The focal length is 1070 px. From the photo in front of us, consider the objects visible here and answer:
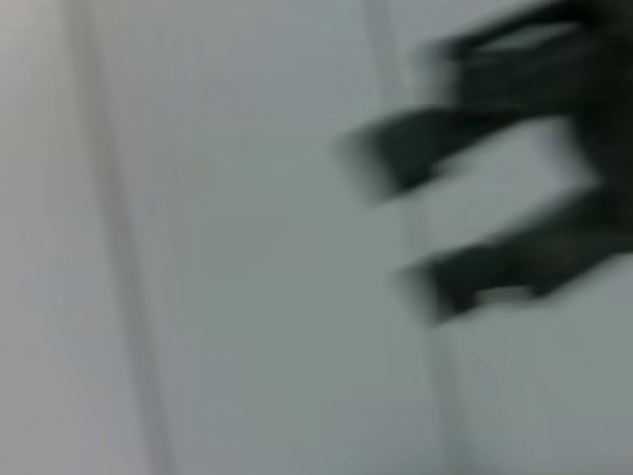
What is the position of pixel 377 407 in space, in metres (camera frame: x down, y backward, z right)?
(0.190, -1.190, 0.068)

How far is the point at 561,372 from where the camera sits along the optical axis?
111.1 cm

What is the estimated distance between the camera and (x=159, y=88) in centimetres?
112.1

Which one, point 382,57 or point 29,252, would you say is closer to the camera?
point 29,252

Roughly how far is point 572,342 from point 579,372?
31 mm

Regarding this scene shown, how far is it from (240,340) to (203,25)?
337 millimetres

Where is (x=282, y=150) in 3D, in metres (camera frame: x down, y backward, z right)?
(-0.095, -1.183, -0.038)

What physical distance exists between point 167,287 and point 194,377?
9.6cm

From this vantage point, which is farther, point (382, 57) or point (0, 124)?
point (382, 57)

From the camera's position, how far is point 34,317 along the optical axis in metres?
1.021

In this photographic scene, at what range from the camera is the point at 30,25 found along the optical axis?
3.489ft

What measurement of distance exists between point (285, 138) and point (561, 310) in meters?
0.351

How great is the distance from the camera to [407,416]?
3.964ft

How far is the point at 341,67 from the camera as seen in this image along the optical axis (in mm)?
1236

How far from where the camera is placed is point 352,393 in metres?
1.178

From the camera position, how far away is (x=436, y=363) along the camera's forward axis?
1.236m

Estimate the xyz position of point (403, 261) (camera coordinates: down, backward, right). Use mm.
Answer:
(27, -1238, 101)

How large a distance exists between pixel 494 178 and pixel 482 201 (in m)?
0.032

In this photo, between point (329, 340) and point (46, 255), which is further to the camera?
point (329, 340)

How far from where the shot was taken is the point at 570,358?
3.602 ft

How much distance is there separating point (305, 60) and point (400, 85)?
0.121 metres
